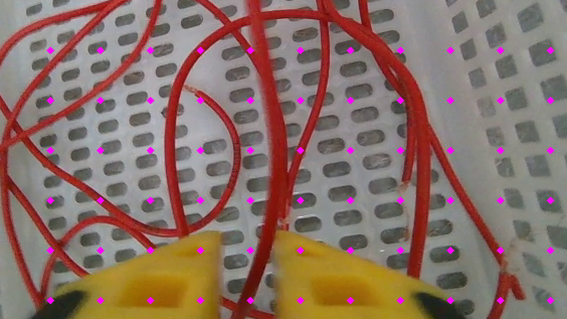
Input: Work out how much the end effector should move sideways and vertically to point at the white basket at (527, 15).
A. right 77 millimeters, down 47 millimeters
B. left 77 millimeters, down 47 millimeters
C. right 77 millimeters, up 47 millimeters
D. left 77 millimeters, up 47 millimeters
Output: C
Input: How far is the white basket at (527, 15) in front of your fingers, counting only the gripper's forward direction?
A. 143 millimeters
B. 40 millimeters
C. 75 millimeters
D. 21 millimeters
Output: B
